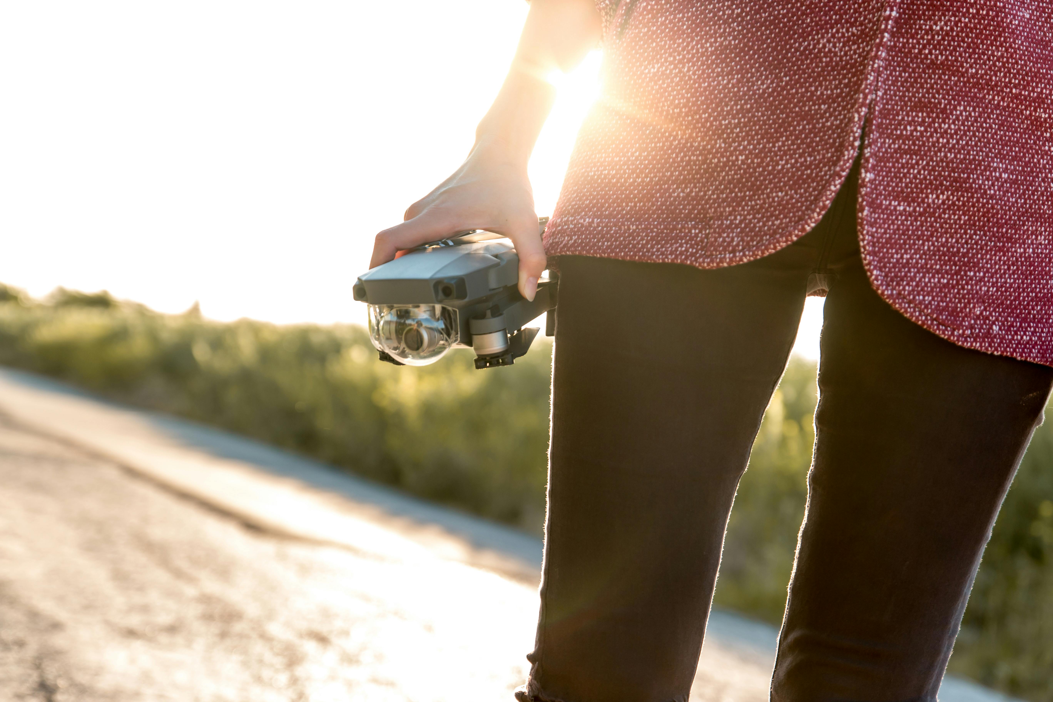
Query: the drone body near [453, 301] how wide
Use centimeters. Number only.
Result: 8.9
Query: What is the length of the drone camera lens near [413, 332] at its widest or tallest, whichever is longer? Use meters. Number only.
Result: 0.060
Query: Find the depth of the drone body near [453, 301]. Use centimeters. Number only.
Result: 75.5
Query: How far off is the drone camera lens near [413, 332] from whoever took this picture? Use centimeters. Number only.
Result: 76.6
